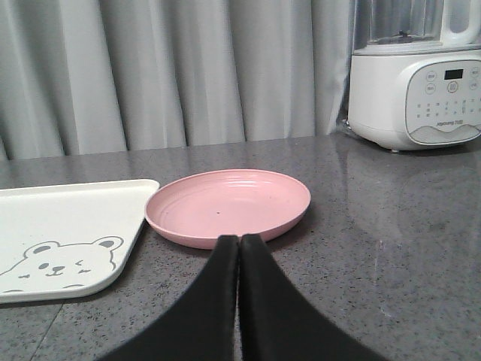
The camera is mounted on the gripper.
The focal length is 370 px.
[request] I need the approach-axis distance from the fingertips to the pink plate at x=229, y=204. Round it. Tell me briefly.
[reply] Still 34 cm.
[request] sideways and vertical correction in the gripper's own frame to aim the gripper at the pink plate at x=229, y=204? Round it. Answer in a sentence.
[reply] Move 1 cm left and 15 cm down.
